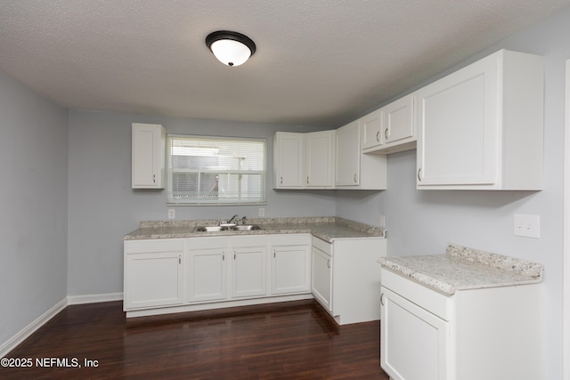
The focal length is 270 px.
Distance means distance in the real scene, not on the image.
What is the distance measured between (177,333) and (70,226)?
190 cm

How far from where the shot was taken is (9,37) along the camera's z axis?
163 cm

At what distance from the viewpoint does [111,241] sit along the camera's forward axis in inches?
129

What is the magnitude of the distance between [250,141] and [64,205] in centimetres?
233

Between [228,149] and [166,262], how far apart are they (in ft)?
5.37

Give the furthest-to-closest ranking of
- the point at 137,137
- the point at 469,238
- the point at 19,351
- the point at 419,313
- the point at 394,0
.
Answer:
the point at 137,137
the point at 19,351
the point at 469,238
the point at 419,313
the point at 394,0

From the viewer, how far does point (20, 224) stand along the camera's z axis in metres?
2.36

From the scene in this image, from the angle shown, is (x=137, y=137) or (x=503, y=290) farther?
(x=137, y=137)

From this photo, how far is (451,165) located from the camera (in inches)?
65.9

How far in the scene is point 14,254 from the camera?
89.8 inches

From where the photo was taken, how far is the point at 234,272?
9.96ft

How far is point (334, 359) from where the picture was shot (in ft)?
6.98

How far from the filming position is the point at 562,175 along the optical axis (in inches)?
54.6

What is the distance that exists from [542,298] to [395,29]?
1734mm

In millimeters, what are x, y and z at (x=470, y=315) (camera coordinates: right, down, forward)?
(970, 656, 1386)

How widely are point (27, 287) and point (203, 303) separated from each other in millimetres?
1599

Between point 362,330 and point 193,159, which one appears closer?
point 362,330

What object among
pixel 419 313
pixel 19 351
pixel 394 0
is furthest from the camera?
pixel 19 351

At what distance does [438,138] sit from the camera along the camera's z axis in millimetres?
1768

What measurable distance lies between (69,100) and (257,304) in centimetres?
304

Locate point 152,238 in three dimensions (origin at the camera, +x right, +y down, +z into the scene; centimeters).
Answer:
(-140, 51, 280)

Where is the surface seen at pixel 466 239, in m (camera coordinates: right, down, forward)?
(1.29, 0.36, 1.89)

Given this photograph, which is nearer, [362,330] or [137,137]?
[362,330]
